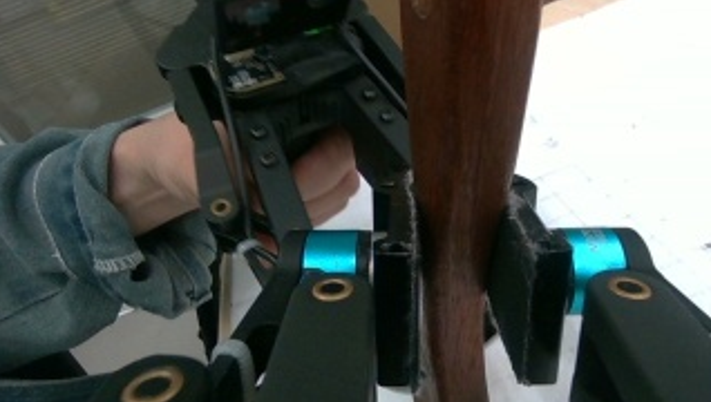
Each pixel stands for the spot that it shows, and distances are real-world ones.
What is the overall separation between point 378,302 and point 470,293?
0.99 inches

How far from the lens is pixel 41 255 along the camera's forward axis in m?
0.294

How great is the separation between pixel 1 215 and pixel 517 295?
1.006 feet

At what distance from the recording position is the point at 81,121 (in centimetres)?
246.5

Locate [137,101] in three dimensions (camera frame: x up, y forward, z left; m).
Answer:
(0.499, 2.523, 1.080)

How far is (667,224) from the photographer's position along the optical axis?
0.246m

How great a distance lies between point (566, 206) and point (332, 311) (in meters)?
0.255

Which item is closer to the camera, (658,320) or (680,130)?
(658,320)

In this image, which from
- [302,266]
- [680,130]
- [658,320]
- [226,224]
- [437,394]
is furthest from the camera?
[680,130]

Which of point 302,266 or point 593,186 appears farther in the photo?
point 593,186

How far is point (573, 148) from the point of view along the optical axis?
0.320 meters

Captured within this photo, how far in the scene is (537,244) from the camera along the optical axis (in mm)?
76

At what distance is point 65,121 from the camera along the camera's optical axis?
2431 millimetres

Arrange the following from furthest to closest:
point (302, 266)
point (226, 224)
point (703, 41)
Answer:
1. point (703, 41)
2. point (226, 224)
3. point (302, 266)

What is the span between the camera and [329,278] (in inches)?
2.84

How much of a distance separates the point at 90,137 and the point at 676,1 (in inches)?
19.41

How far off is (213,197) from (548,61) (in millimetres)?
368

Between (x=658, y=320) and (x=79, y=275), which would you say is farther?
(x=79, y=275)

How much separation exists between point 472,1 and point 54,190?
11.39 inches

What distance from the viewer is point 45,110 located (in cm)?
237.9

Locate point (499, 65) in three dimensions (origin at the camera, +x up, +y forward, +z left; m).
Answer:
(0.019, 0.068, -0.021)

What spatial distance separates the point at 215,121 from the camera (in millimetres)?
156

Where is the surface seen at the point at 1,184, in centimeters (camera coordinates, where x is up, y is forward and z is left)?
(1.0, 29.0, 19.7)
